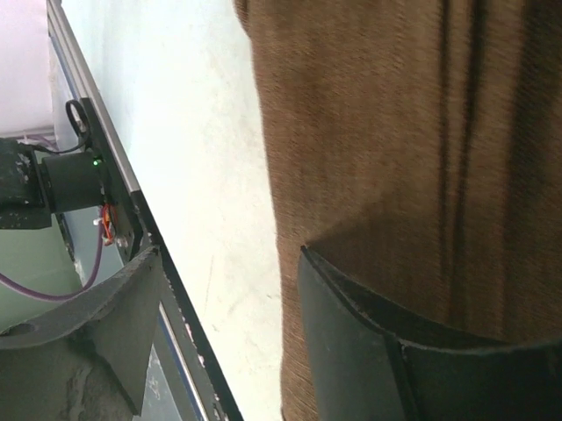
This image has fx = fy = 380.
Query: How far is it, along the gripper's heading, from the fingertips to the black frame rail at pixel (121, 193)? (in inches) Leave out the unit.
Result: 7.1
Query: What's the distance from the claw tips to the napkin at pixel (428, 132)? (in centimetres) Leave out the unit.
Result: 8.1
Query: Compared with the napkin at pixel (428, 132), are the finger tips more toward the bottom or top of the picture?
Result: bottom
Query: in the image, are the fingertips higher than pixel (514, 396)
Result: yes
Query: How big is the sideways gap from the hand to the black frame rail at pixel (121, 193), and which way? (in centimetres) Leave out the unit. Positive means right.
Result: -11.4
